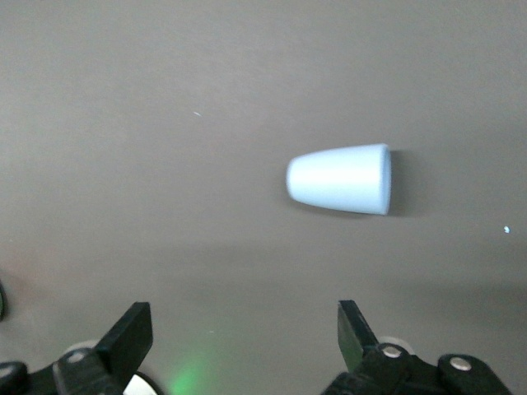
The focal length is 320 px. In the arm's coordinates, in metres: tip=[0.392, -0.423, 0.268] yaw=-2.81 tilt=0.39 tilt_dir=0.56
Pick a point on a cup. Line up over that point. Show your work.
Cup: pixel (348, 178)
Spot straight below the gripper: (336, 213)
Offset right in the picture: about 0.025 m
Offset up in the picture: about 0.053 m
Picture right, in the arm's axes = (cos(yaw), sin(yaw)) = (cos(-2.81), sin(-2.81)) = (-0.946, -0.326)
Picture up, in the arm's axes = (-sin(yaw), cos(yaw)) = (0.326, -0.946)
Move = offset right * picture right + offset up * picture up = 0.025 * (-0.946, -0.326) + 0.053 * (0.326, -0.946) = (-0.006, -0.058) m
Target = tip + move = (0.392, -0.423) + (-0.006, -0.058) = (0.386, -0.481) m
Length of the move = sqrt((-0.006)^2 + (-0.058)^2) = 0.058 m
Lined up already (within 0.02 m)? 0.058 >= 0.02, so no
